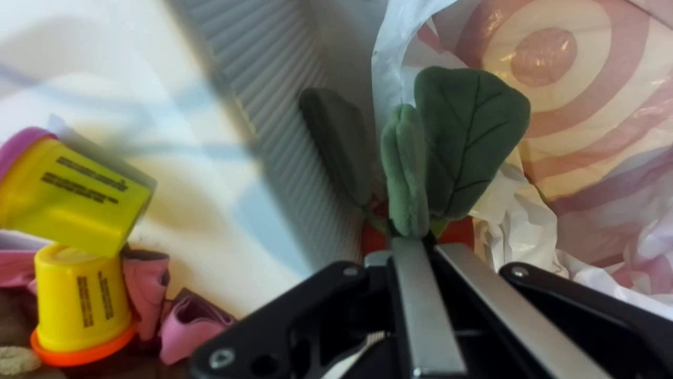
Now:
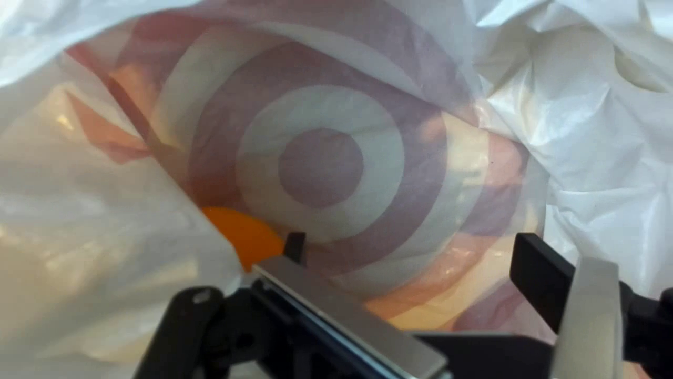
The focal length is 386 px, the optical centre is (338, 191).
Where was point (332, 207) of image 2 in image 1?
[543, 87]
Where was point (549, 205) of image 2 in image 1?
out of view
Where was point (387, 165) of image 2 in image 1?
[594, 57]
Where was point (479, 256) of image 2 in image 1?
[644, 133]
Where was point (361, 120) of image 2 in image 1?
[585, 22]
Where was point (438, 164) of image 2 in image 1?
[634, 59]
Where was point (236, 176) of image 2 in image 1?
[482, 60]
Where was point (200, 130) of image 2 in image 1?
[467, 25]
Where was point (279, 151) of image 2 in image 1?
[518, 43]
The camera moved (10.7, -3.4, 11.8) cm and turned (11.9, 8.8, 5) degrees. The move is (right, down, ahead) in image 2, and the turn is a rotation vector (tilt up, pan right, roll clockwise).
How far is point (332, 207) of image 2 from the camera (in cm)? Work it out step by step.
Same point in image 1: (543, 87)
Lens distortion: small
Corrected for the turn = (543, 87) rotated by (-11.9, -8.8, -5) degrees = (461, 160)
Parallax in x = 461 − 332 = 129 px
Pixels from centre = 461 − 338 = 123 px
Depth = (focal length × move right − pixels from centre × move ahead) ÷ parallax = (386 × 10.7 − 123 × 11.8) ÷ 129 = (4130.2 − 1451.4) ÷ 129 = 2678.8 ÷ 129 = 20.8 cm
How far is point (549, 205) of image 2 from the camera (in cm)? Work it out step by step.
Same point in image 1: out of view, so can't triangulate
Depth ≈ 20.8 cm
